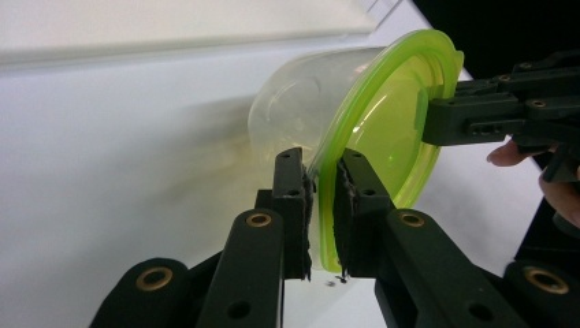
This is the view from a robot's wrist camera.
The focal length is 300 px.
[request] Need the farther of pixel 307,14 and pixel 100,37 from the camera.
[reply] pixel 307,14
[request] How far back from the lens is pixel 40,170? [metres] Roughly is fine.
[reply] 0.13 m
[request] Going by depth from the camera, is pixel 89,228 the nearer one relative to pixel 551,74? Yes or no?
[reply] yes
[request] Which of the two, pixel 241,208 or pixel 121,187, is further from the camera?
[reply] pixel 241,208
